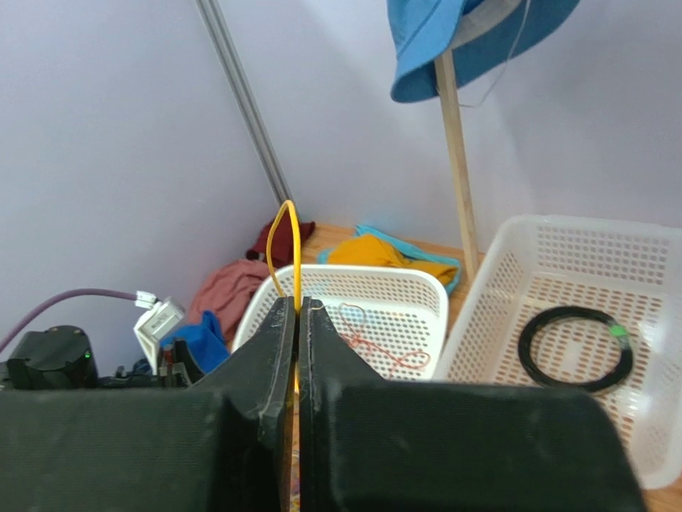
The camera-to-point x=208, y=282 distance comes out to one thousand forty-nine millimetres.
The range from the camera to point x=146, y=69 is eight hundred forty-seven millimetres.
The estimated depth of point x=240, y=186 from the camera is one thousand ninety-two millimetres.
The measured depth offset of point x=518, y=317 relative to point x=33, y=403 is seven hundred twenty-three millimetres.
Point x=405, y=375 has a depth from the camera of seven hundred fifty-one millimetres.
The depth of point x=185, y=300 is one thousand twenty-four millimetres.
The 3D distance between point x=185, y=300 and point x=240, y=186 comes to three hundred millimetres.
